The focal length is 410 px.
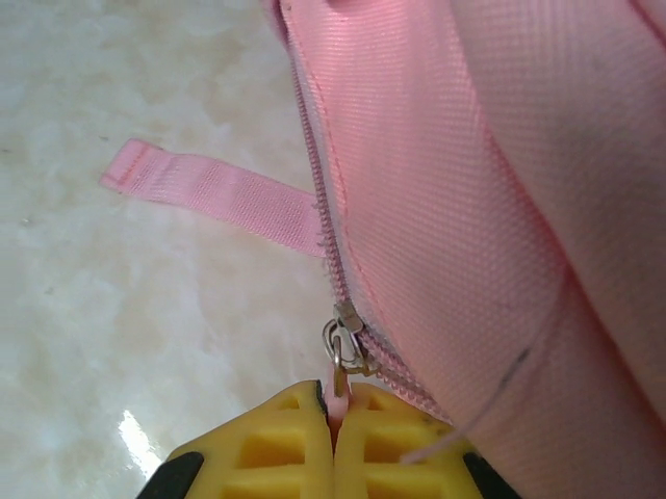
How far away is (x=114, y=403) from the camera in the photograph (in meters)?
0.137

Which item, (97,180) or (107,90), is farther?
(107,90)

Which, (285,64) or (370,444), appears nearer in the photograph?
(370,444)

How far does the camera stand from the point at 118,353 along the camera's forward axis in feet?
0.475

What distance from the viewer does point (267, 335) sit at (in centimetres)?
14.4

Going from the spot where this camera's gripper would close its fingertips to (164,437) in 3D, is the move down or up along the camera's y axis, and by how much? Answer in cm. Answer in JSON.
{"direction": "down", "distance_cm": 2.4}

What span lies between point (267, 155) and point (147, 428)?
0.114 meters

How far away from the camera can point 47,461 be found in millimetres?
131

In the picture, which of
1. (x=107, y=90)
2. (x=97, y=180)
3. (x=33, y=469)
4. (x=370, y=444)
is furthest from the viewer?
(x=107, y=90)

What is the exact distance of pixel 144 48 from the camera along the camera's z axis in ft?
0.696

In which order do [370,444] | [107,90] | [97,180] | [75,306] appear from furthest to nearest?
[107,90] → [97,180] → [75,306] → [370,444]

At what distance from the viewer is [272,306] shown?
14.8 centimetres

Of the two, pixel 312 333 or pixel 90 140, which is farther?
pixel 90 140

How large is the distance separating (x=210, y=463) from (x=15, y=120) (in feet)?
0.708

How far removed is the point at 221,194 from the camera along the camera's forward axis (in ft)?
0.555

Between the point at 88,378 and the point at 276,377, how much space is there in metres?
0.066

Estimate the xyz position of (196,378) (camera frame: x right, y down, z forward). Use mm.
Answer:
(-47, 43, 139)

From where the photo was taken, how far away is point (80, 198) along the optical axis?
175 millimetres

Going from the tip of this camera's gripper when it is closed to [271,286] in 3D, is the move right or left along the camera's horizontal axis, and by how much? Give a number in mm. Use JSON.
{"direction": "left", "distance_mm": 24}

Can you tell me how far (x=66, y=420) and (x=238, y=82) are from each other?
15.7 cm

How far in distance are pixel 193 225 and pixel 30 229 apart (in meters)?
0.071

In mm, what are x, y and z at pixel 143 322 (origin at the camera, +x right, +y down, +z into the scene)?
(-70, 25, 149)

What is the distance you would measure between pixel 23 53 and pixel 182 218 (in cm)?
14.9

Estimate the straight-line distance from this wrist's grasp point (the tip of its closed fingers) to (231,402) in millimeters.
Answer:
56

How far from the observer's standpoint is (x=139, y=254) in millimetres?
161

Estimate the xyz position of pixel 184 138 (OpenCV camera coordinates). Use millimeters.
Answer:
(-67, -52, 184)

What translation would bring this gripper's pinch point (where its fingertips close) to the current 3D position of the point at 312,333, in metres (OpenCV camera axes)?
(-0.008, -0.008, 0.049)
